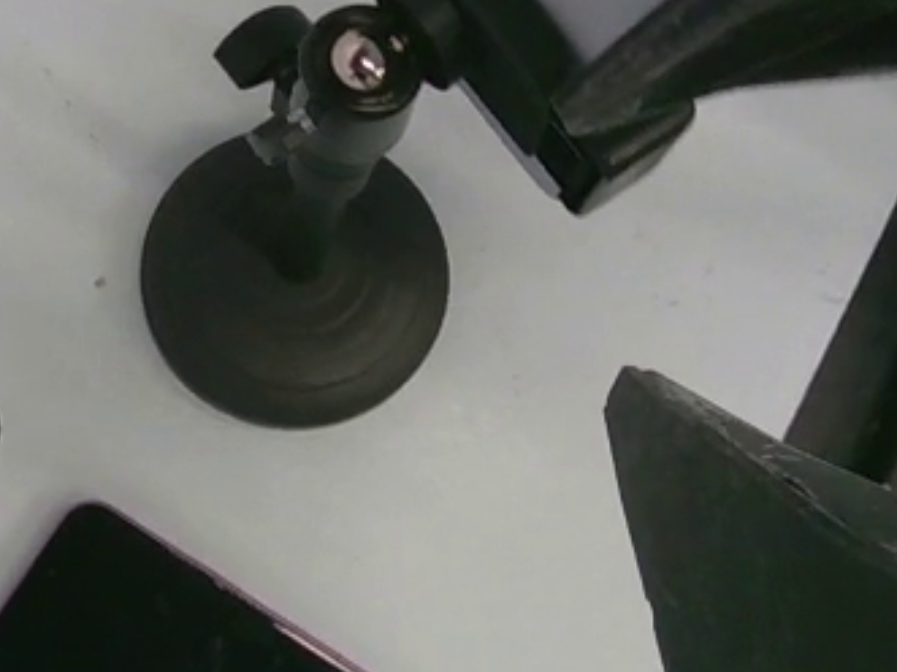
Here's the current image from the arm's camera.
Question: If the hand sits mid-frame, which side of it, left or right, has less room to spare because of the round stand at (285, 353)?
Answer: Left.

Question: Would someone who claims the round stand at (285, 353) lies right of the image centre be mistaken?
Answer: Yes.

